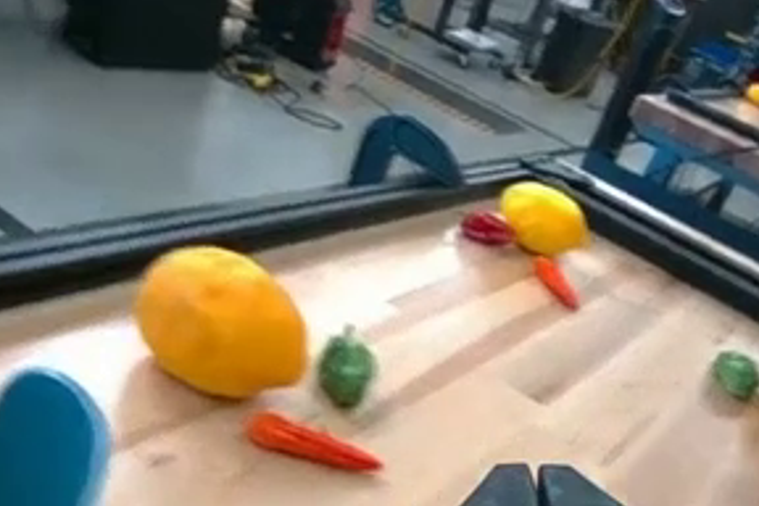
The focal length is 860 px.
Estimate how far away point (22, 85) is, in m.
2.965
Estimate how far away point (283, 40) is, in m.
4.375
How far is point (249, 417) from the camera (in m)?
0.356
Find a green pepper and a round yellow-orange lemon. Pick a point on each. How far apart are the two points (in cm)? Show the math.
Green pepper: at (343, 362), depth ≈ 38.9 cm
Round yellow-orange lemon: at (222, 325), depth ≈ 33.8 cm
Offset across the image ≈ 4.4 cm
Depth offset = 38.9 − 33.8 = 5.1 cm
Straight-line distance = √(offset across the image² + depth offset²) = √(4.4² + 5.1²) = 6.7 cm
